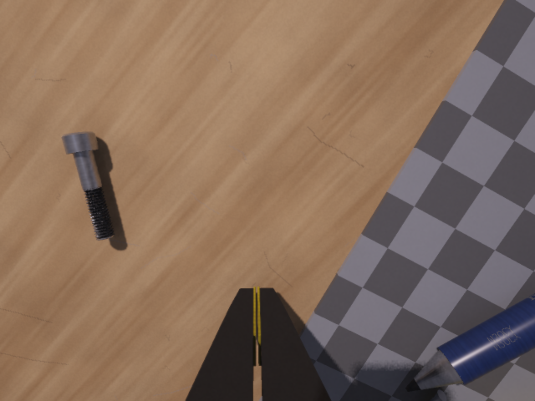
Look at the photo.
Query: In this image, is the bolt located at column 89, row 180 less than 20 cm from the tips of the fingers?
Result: Yes
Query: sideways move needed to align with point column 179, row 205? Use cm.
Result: Left by 3.5 cm
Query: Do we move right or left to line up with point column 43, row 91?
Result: Left
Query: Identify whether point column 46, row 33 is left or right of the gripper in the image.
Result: Left
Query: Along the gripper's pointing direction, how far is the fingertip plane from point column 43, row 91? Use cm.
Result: 0.6 cm
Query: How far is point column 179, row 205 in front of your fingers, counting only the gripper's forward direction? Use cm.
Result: 0.5 cm
